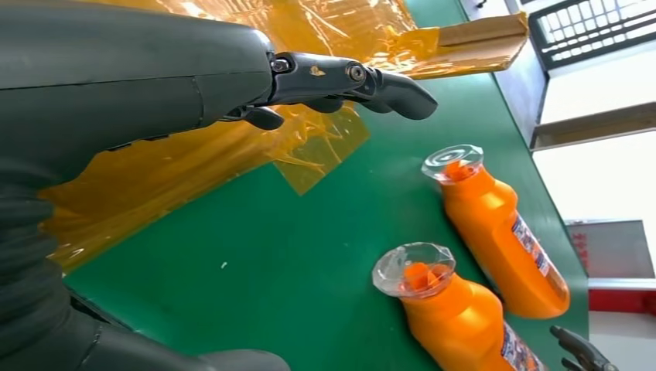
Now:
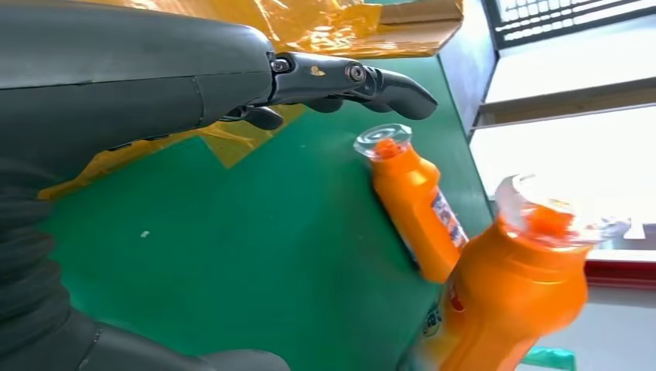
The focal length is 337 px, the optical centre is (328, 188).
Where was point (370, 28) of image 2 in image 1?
[429, 51]
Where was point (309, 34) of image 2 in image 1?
[369, 60]
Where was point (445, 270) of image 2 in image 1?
[536, 303]
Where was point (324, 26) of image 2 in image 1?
[383, 52]
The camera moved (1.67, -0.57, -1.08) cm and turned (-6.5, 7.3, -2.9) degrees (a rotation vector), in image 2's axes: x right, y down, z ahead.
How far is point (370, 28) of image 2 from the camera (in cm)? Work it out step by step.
Match in image 1: (429, 51)
Lens distortion: small
Without the rotation = (429, 51) rotated by (6.5, -7.3, 2.9) degrees = (396, 14)
Shift in x = 396 - 370 = 26 px
Pixels from centre = 396 - 328 = 68 px
Depth = (focal length × move right - pixels from centre × move ahead) / shift = (337 × 1.67 - 68 × (-1.08)) / 26 = (562.79 - (-73.44)) / 26 = 636.23 / 26 = 24.5 cm
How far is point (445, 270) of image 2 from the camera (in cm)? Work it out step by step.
Match in image 1: (536, 303)
Lens distortion: small
Without the rotation = (536, 303) rotated by (6.5, -7.3, 2.9) degrees = (471, 264)
Shift in x = 471 - 445 = 26 px
Pixels from centre = 471 - 328 = 143 px
Depth = (focal length × move right - pixels from centre × move ahead) / shift = (337 × 1.67 - 143 × (-1.08)) / 26 = (562.79 - (-154.44)) / 26 = 717.23 / 26 = 27.6 cm
